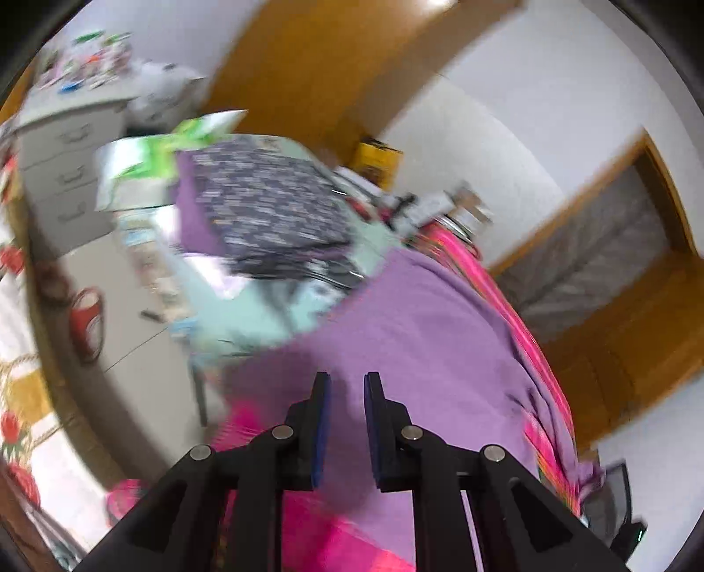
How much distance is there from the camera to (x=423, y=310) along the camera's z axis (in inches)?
10.63

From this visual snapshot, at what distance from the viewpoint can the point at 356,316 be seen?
0.224 metres

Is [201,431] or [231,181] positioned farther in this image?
[201,431]

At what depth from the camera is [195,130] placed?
0.328 metres

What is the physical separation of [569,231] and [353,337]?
1.808 m

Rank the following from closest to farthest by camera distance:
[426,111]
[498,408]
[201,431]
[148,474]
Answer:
[498,408]
[148,474]
[201,431]
[426,111]

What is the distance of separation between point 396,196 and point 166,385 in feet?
4.646

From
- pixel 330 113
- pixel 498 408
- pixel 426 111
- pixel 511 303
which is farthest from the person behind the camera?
pixel 511 303

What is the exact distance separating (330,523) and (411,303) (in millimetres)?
211

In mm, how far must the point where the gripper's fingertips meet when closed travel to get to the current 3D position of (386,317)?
116

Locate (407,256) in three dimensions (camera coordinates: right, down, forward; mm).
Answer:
(76, -68, 342)

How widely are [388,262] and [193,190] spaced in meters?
0.266

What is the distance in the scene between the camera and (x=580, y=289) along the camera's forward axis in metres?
1.344

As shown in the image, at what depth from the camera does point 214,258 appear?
297 millimetres

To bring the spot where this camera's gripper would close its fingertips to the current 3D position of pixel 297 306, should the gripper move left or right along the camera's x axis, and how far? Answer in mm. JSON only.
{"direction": "left", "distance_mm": 70}

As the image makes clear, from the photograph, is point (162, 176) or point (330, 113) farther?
point (330, 113)

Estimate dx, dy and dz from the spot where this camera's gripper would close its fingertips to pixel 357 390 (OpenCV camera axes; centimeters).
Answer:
(0.6, 2.1, 4.8)

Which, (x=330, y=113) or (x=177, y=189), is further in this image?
(x=330, y=113)

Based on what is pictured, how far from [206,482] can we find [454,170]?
1.513m

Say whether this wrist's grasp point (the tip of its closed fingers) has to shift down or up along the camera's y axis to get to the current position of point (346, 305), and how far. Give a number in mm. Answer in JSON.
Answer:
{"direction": "up", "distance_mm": 37}

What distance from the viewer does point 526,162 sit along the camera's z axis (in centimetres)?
101.3

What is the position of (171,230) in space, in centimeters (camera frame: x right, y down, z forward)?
(-21.2, -9.3, 26.2)

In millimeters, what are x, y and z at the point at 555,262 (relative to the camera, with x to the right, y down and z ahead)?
(1347, -303, 1370)

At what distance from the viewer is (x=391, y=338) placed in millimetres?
224

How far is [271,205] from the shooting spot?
33.5cm

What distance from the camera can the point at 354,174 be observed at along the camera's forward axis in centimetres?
126.5

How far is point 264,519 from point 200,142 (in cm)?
49.1
